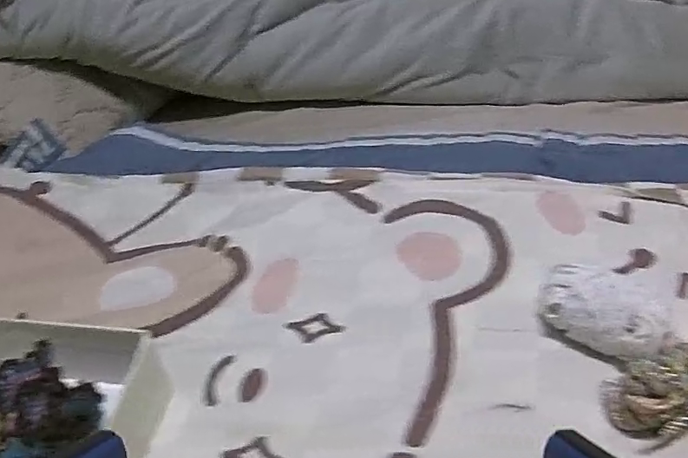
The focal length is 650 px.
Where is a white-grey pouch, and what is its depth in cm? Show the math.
Pixel: (607, 321)
Endpoints: (596, 353), (619, 272)
Span in pixels = √((619 - 596)² + (353 - 272)²) = 84 px
True span ≈ 4.8 cm
Depth = focal length × true span / span in pixels = 650 × 4.8 / 84 = 37.1 cm
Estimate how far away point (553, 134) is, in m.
0.544
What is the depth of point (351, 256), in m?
0.446
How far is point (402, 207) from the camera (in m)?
0.474
